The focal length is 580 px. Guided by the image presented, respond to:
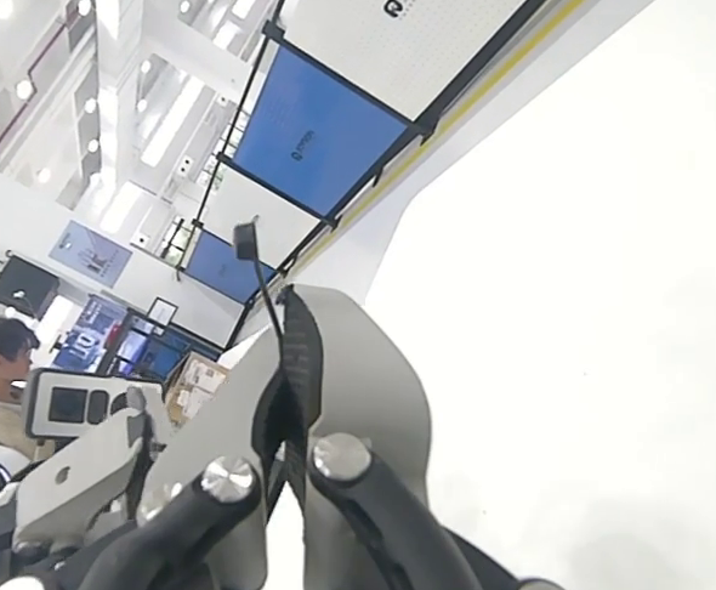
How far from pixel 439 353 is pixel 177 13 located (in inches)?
266.42

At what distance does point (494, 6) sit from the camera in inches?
100.92

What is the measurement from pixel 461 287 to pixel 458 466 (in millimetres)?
170

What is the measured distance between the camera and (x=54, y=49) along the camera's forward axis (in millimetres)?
5608

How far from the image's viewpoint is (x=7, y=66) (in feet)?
16.918

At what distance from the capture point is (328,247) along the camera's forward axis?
4.075 meters

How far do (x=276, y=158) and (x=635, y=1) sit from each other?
2.464 m

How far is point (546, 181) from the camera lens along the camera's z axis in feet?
1.435

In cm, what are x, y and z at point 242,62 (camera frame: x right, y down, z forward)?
(-130.2, -259.7, 621.8)

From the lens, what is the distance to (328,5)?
2.797m

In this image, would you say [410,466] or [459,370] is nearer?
[410,466]

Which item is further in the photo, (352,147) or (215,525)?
(352,147)

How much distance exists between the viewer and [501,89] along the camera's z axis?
2529 millimetres

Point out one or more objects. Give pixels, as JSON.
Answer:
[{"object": "black zip tie", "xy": [265, 290]}]

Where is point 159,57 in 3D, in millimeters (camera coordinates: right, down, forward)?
(-2256, -2694, 6187)

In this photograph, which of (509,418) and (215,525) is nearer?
(215,525)

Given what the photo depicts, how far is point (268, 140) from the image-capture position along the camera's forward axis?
12.344 feet

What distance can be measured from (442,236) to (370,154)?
122.63 inches
